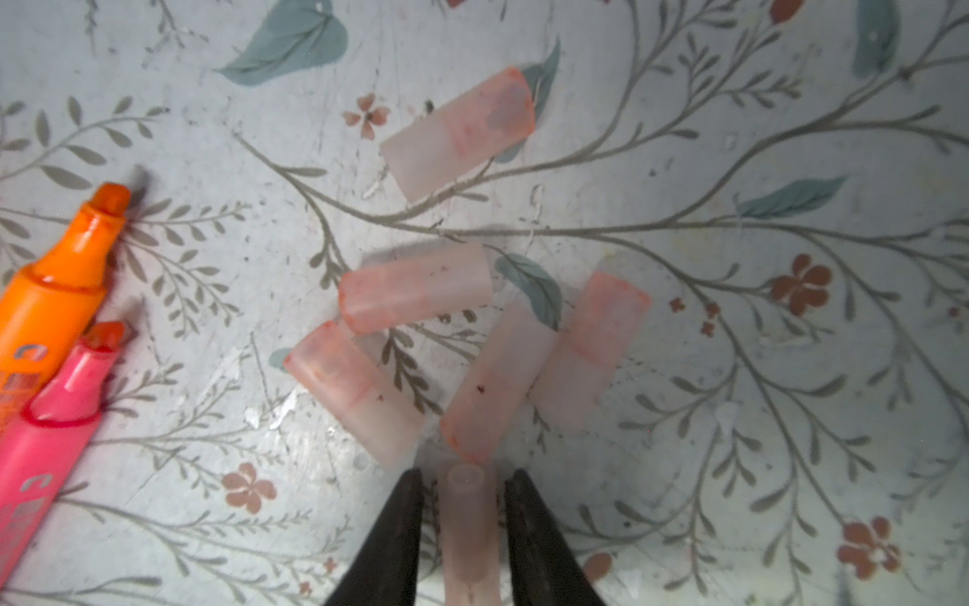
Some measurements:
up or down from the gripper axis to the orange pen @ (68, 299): up
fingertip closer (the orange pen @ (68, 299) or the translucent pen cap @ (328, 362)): translucent pen cap
